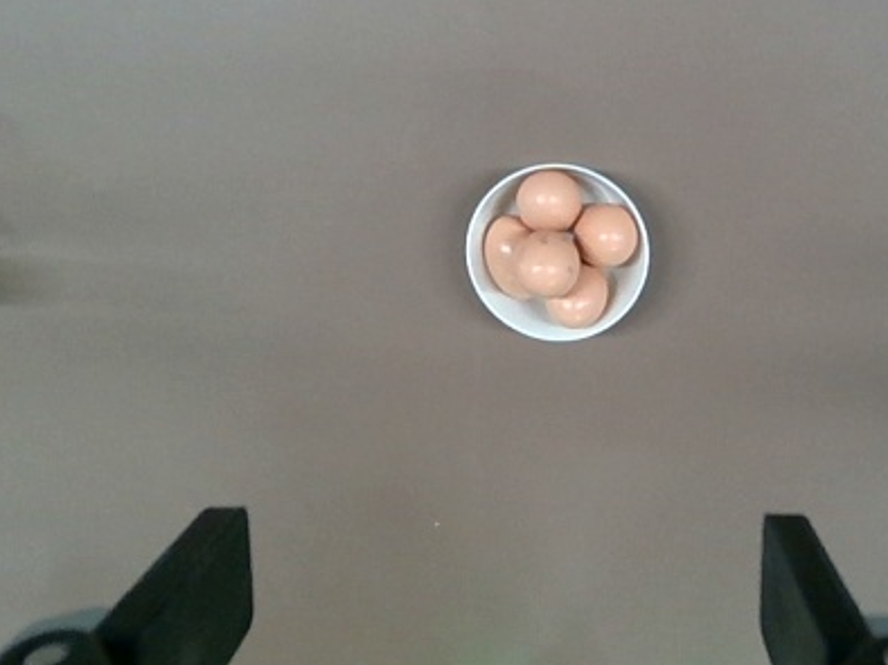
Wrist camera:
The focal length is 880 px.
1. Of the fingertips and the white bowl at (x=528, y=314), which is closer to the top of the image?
the white bowl at (x=528, y=314)
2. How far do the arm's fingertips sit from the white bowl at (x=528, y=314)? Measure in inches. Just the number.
16.7
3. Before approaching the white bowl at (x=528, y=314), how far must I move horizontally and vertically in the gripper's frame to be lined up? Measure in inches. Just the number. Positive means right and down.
-0.5, 2.2
